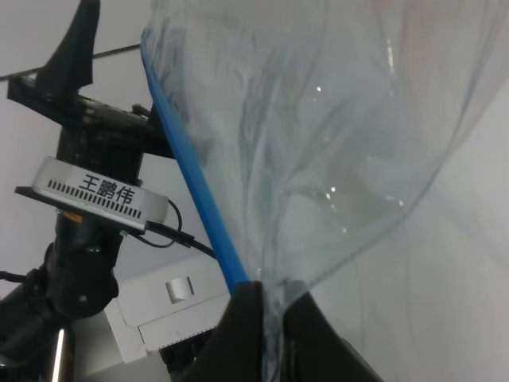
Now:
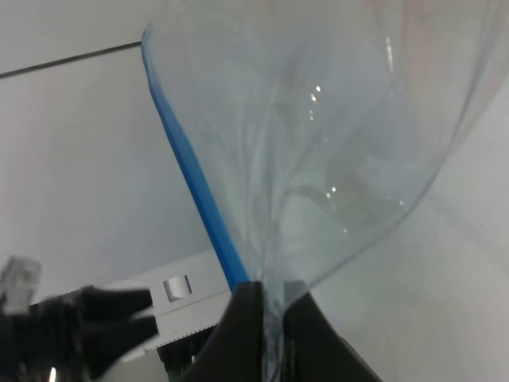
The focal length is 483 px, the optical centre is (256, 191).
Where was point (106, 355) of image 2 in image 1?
on the gripper
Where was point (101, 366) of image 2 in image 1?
on the gripper
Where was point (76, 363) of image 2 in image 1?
on the gripper
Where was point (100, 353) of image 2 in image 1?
on the gripper
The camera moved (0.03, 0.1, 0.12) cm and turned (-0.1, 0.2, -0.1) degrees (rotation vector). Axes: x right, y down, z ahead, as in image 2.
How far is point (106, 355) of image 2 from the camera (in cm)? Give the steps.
Same point in image 1: it moves with the camera, so can't triangulate
Depth by eye ~ 10.4 cm
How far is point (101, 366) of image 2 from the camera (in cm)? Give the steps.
Same point in image 1: it moves with the camera, so can't triangulate
Depth by eye ~ 10.1 cm
